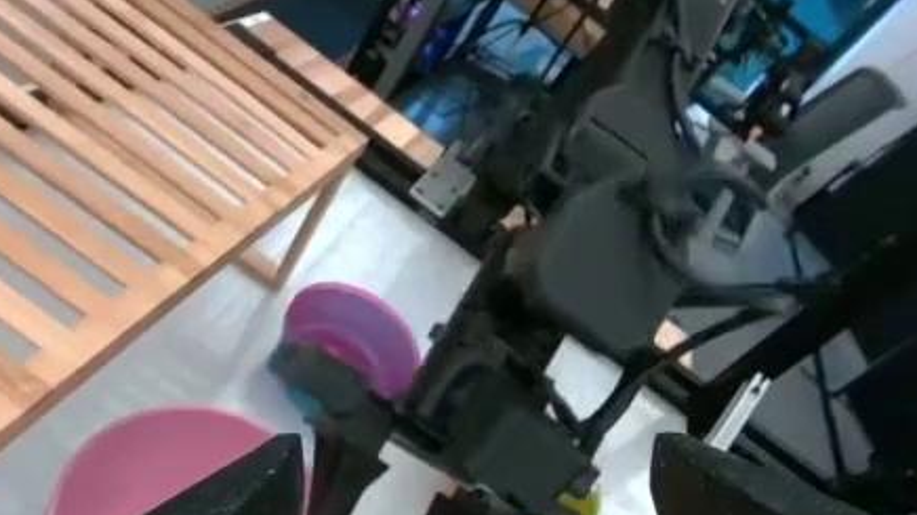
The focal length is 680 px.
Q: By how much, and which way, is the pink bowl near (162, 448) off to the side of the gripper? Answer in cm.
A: 16.0 left
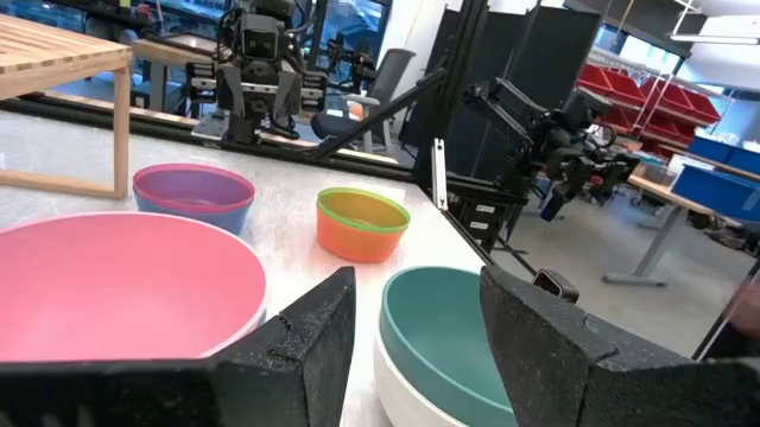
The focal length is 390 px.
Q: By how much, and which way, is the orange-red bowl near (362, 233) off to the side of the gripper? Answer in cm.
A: 3.5 left
